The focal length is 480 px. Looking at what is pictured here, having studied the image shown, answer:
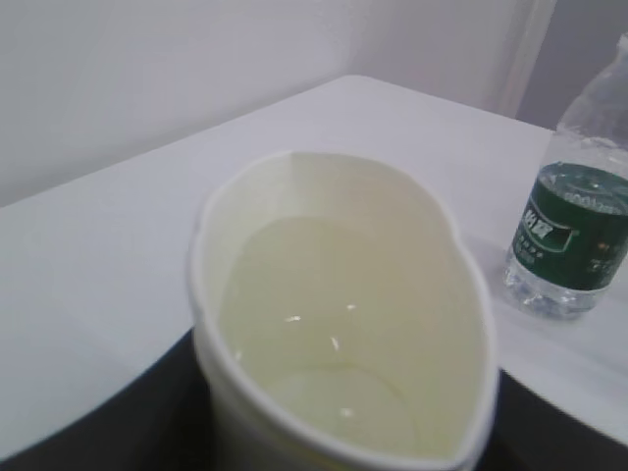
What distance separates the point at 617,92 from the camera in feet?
0.761

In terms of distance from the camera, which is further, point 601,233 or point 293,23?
point 293,23

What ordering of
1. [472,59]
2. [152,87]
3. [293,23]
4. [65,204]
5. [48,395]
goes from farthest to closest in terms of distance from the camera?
[472,59], [293,23], [152,87], [65,204], [48,395]

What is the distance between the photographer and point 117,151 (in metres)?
0.405

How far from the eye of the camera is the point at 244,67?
1.581 feet

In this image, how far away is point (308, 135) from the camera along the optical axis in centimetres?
47.8

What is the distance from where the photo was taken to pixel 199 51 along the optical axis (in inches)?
16.73

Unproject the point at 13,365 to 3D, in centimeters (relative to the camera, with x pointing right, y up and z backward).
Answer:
(-13.9, -6.8, -22.5)

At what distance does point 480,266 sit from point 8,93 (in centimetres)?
33.1

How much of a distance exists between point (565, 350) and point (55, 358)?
0.270 m

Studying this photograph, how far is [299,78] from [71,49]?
287mm

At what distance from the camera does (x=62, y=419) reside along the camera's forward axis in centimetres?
20.6

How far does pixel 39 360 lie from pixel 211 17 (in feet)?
1.011

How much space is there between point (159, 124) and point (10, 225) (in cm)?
15.8

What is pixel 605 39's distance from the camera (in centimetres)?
140.8

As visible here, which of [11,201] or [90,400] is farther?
[11,201]

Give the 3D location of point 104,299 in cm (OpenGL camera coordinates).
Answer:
(-11.5, -4.4, -26.6)

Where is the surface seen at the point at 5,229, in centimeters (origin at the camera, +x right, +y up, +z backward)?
(-19.4, -0.6, -30.6)

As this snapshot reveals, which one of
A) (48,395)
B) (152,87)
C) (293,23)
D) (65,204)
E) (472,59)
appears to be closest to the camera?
(48,395)

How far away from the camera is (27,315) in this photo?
0.823 ft

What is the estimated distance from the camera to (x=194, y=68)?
16.89 inches

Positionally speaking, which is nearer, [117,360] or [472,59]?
[117,360]

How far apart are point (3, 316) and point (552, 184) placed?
11.61 inches
